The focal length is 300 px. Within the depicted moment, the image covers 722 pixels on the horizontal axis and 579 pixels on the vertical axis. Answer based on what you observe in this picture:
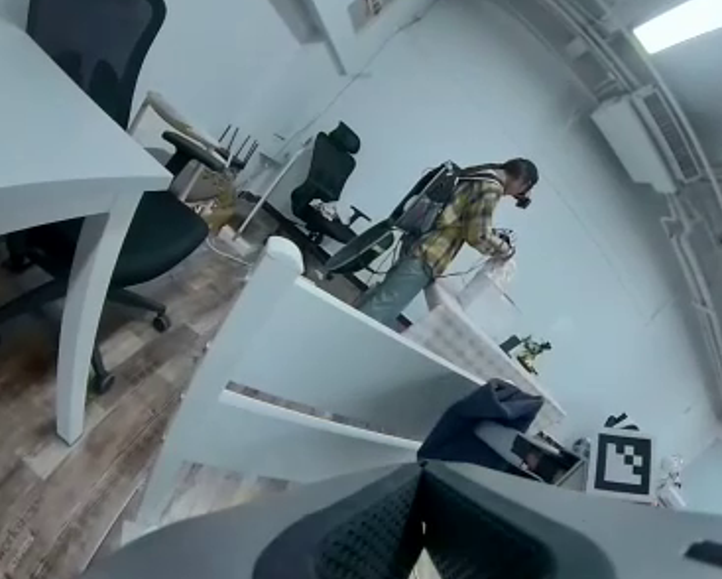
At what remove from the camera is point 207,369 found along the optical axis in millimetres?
218

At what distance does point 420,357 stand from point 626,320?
3.87 meters

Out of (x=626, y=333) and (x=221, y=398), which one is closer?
(x=221, y=398)

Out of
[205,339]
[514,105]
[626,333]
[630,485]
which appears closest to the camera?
[630,485]

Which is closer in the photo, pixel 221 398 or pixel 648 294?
pixel 221 398

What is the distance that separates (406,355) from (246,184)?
9.071 ft

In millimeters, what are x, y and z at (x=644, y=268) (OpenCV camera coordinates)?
(3187, -341, 2476)

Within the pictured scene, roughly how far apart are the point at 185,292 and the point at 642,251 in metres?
4.11

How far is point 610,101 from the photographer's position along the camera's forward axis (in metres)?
1.85

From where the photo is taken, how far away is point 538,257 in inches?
104.17

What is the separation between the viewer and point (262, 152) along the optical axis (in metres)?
2.49

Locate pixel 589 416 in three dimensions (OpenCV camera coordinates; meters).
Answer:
(2.996, 1.662, 2.982)

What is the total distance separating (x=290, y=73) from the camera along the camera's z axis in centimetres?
196.1

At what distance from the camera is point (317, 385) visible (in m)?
0.25

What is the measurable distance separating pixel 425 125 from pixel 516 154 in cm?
88.5

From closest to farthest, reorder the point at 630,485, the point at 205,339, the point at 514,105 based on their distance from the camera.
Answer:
the point at 630,485, the point at 205,339, the point at 514,105

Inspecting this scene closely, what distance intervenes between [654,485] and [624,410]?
4612 millimetres

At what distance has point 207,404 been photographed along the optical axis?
0.23m

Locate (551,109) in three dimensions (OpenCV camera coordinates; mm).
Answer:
(1714, -1790, 2276)

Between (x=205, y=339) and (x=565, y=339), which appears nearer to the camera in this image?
(x=205, y=339)

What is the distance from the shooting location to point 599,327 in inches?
106.60

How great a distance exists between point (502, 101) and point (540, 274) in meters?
1.73

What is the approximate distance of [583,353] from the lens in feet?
9.19
